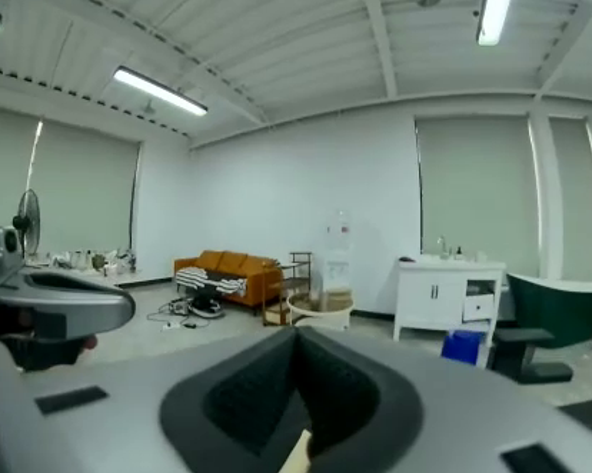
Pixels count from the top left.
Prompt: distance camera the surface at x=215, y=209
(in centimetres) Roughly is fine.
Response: Close to 382 cm.

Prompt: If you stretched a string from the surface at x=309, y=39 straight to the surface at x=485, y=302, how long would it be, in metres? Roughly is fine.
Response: They're about 3.10 m apart.

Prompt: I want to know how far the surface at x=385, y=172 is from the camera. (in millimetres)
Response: Estimated at 2540 mm.

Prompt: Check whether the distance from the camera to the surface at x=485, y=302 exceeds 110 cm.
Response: yes

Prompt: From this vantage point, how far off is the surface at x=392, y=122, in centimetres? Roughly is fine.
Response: 246 cm or so.

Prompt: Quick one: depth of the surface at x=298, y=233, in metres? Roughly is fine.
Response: The depth is 3.09 m.

